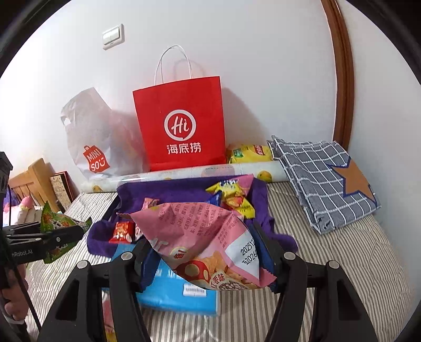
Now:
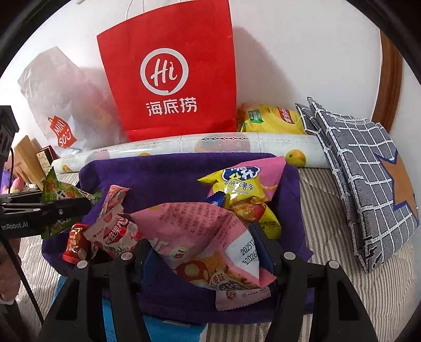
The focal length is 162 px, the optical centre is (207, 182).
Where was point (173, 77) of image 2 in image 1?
[186, 129]
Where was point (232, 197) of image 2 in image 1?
[225, 193]
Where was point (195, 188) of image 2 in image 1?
[203, 197]
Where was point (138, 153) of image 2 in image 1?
[163, 177]
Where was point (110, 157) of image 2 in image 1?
[141, 180]
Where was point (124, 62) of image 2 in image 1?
[153, 115]
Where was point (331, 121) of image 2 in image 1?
[288, 149]
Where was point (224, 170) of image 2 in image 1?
[219, 182]
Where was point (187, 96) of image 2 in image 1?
[195, 141]
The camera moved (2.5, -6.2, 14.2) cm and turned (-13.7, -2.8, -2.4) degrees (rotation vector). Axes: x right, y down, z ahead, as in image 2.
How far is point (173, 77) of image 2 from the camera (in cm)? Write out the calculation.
In image 1: (186, 129)
Lens distortion: too large to triangulate
Estimated depth ≈ 21.0 cm
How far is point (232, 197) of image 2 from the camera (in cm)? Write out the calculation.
In image 1: (225, 193)
Lens distortion: small
Without the rotation = (225, 193) rotated by (13.7, 2.8, 2.4) degrees = (234, 155)
Parallax in y = 155 - 197 = -42 px
Pixels from centre = 155 - 182 = -27 px
Depth = (focal length * move down - pixels from centre * move ahead) / parallax = (162 * (-6.2) - (-27) * 14.2) / (-42) = (-1004.4 - (-383.4)) / (-42) = -621 / (-42) = 14.8 cm
